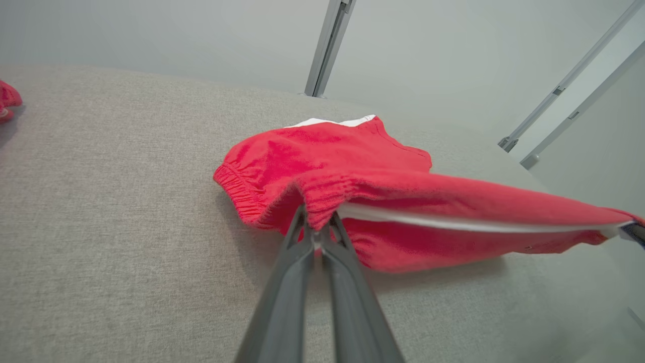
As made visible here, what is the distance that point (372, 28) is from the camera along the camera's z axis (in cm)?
67.2

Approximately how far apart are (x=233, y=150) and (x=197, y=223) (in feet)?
0.237

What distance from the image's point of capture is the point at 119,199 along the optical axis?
0.664 ft

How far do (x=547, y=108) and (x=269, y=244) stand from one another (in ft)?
4.521

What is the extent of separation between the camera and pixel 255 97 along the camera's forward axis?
39.8 cm

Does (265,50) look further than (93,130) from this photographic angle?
Yes

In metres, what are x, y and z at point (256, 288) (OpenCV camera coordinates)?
(-0.053, 0.076, 0.196)

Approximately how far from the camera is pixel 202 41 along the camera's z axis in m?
0.581

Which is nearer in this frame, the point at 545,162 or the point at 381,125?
the point at 381,125

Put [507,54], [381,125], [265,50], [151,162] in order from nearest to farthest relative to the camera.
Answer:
[151,162], [381,125], [265,50], [507,54]

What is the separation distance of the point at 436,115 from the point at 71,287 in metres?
1.074

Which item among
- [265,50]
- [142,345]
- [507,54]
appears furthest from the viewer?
[507,54]

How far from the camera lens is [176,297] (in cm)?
17.4

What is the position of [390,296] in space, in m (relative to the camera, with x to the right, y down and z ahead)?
(0.063, 0.096, 0.230)

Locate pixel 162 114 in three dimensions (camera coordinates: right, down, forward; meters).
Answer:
(-0.192, -0.094, 0.290)

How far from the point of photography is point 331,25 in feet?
2.098

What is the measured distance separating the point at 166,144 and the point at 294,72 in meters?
0.539

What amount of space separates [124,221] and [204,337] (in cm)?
11.1

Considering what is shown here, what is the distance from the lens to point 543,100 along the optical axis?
3.363 ft

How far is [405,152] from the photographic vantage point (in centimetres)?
38.6

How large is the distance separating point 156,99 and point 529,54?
1.154 metres

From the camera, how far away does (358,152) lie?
0.333 m
